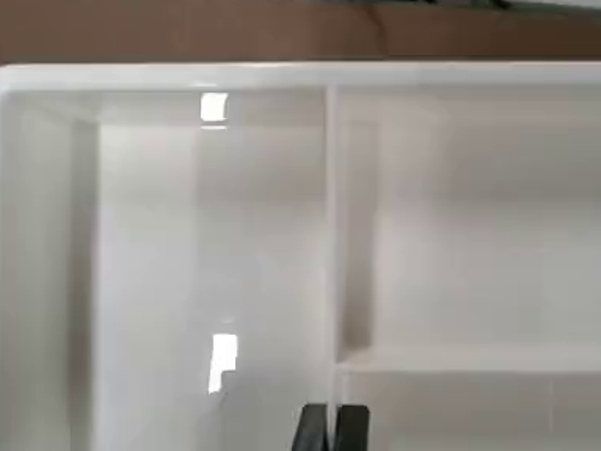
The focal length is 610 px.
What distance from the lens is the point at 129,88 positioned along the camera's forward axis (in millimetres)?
160

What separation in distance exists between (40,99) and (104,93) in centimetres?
1.7

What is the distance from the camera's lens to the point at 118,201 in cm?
18.4

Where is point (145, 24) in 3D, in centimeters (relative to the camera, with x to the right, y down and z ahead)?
(-8.9, -11.6, 36.6)

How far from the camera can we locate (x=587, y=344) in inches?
6.64

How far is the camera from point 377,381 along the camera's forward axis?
17.4 centimetres

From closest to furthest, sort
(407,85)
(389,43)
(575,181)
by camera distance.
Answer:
(407,85), (575,181), (389,43)

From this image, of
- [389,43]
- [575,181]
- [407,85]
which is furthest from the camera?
[389,43]

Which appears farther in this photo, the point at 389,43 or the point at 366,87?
the point at 389,43

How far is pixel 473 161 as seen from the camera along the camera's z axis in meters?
0.173

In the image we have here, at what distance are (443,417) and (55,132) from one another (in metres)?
0.136

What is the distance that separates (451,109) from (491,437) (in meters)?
0.094

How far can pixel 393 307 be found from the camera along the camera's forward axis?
0.571 feet

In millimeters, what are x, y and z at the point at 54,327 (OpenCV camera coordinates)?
(-68, 29, 178)

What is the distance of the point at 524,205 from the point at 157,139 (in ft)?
0.357

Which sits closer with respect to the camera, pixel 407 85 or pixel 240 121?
pixel 407 85

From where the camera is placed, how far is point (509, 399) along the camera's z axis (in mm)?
170

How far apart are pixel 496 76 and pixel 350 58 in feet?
0.725

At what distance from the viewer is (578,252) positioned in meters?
0.170

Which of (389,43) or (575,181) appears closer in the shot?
(575,181)

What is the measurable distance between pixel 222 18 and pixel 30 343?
0.812 ft

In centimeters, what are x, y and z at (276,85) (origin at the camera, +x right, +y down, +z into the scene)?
(-0.5, -3.4, 15.3)

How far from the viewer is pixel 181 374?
0.584ft
